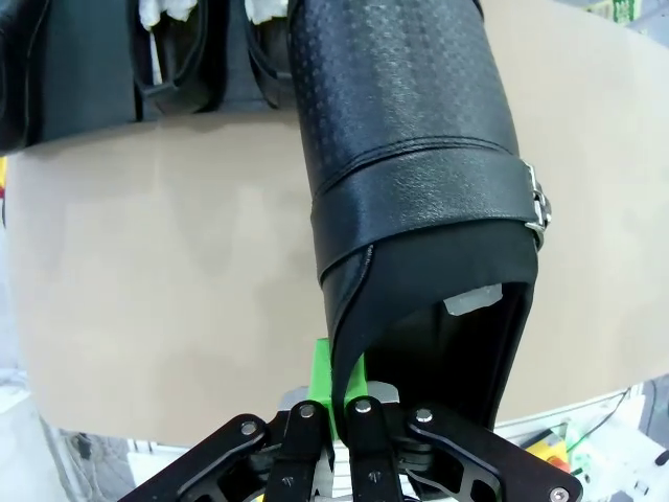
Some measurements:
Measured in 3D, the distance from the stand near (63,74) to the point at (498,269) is 444 millimeters.
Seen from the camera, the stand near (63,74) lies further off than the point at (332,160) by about 191 millimeters.
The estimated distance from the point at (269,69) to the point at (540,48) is 397 millimeters.
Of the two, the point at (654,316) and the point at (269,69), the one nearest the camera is the point at (269,69).
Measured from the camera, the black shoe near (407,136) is 99 millimeters away.
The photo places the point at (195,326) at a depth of 410 millimeters.
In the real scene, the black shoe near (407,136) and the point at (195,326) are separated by 376 millimeters, point to point.
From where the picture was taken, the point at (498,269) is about 95 millimeters away.
